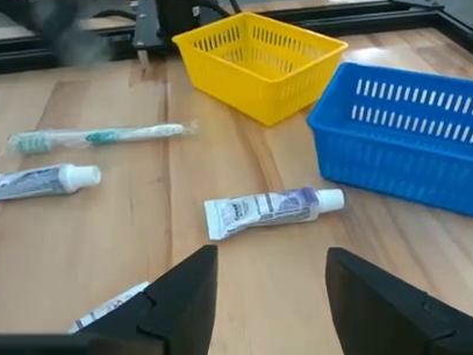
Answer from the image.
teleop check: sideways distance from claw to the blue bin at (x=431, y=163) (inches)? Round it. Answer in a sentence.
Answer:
Laterally, the blue bin at (x=431, y=163) lies away from the gripper tips by 5 in to the right.
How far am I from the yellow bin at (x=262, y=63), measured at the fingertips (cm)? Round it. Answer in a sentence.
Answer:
The distance from the fingertips to the yellow bin at (x=262, y=63) is 39 cm.
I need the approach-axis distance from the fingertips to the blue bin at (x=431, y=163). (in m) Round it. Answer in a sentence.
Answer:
The fingertips would draw level with the blue bin at (x=431, y=163) after a forward move of 0.15 m.
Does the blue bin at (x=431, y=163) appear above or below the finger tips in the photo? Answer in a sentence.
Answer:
The blue bin at (x=431, y=163) appears above the finger tips in the photo.
